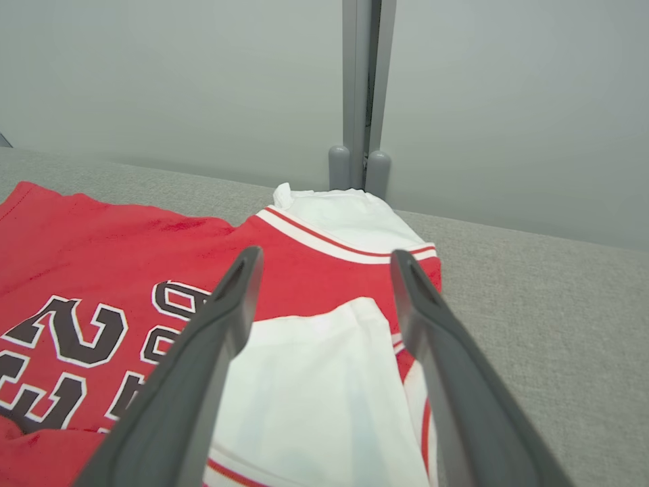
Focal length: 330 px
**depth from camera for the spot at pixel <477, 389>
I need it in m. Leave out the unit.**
0.065

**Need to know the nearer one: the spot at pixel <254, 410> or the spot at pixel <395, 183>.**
spot at pixel <254, 410>

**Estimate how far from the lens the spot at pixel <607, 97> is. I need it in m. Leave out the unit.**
0.390

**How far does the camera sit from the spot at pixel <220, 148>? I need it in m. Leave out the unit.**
0.651

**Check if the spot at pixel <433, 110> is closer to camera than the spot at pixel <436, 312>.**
Nope.

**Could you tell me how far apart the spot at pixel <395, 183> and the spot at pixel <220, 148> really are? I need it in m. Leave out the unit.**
0.345

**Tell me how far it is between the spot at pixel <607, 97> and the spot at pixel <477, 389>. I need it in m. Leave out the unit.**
0.503

